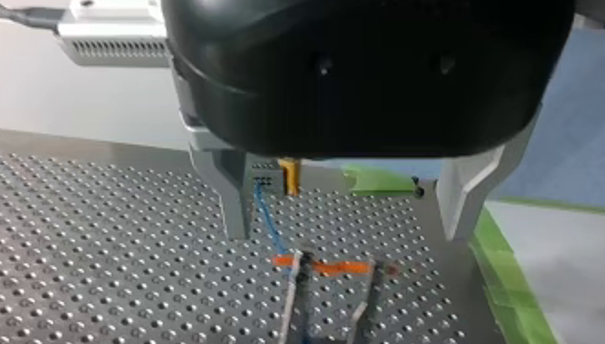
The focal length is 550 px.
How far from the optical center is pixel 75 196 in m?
0.527

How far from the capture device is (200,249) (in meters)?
0.471

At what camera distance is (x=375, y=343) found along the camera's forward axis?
1.281 feet

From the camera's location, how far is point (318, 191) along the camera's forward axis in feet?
1.998

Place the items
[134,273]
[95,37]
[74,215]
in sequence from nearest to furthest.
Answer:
1. [95,37]
2. [134,273]
3. [74,215]

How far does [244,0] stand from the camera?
75mm

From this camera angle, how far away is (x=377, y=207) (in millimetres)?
590

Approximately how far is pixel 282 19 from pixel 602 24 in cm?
127.6

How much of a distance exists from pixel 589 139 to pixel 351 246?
0.487 meters

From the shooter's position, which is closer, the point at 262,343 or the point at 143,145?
the point at 262,343

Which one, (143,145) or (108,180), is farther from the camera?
(143,145)

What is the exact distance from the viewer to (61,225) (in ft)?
1.563

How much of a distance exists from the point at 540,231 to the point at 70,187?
19.22 inches

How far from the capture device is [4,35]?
100.3 centimetres

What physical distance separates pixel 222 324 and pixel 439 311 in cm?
17.2

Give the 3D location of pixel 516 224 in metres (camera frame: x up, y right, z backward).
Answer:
(-0.057, 0.235, -0.607)

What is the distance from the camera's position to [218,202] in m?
0.548

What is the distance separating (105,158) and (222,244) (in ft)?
0.678

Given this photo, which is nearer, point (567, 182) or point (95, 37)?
point (95, 37)

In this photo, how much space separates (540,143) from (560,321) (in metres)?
0.408

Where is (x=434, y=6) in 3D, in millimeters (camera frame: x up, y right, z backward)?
(21, 17, -73)

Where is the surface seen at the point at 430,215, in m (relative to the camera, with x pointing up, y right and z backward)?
(-0.046, 0.137, -0.592)

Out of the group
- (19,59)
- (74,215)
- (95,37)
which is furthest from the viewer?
(19,59)
